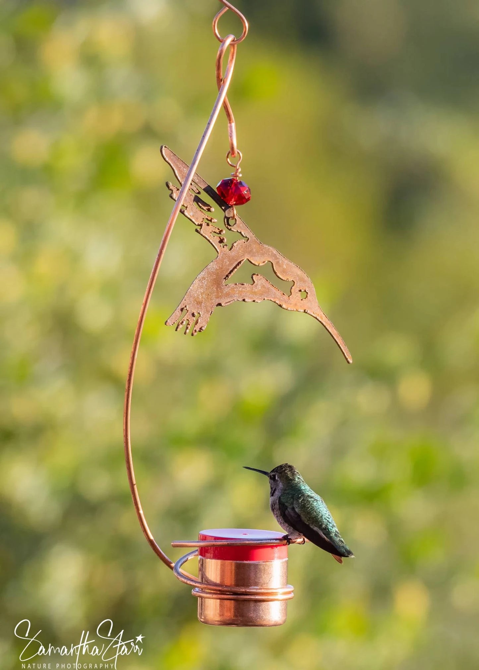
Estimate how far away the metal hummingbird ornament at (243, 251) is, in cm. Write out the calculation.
Endpoints: (161, 147), (349, 363)
Actual size ≈ 16.2 cm
Size in pixels = √((349 - 161)² + (363 - 147)²) = 286 px
Focal length ≈ 11010 px
Distance from the camera = focal length · actual size / size in pixels = 11010 · 16.2 / 286 = 623.6 cm
